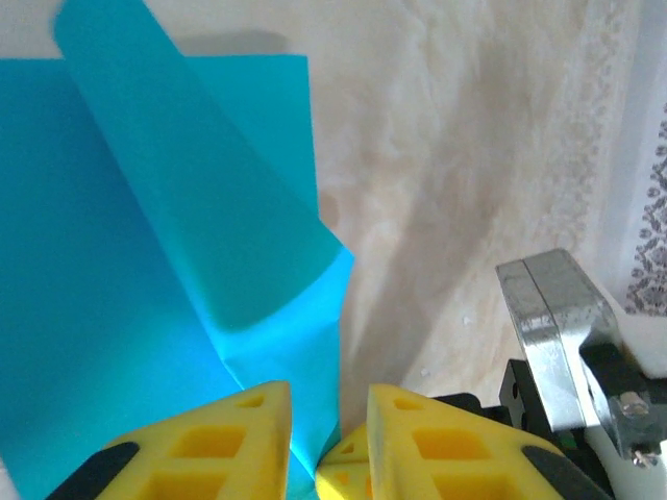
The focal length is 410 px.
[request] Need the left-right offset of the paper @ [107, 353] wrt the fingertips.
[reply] 5.3 cm left
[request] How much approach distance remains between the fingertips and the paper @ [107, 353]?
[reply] 0.7 cm
